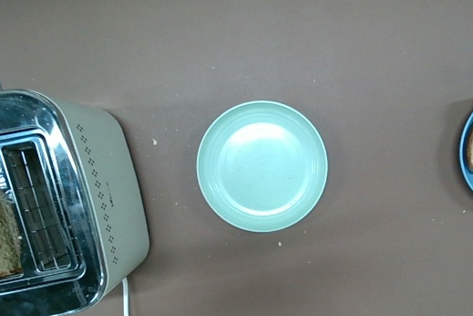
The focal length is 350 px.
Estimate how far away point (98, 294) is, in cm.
39.6
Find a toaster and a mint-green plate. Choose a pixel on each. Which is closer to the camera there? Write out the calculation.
Toaster: pixel (59, 164), depth ≈ 36.7 cm
Mint-green plate: pixel (262, 160), depth ≈ 55.3 cm
Compare the depths: 36.7 < 55.3
Closer to the camera: toaster
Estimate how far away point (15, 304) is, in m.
0.386
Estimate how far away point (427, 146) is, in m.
0.569
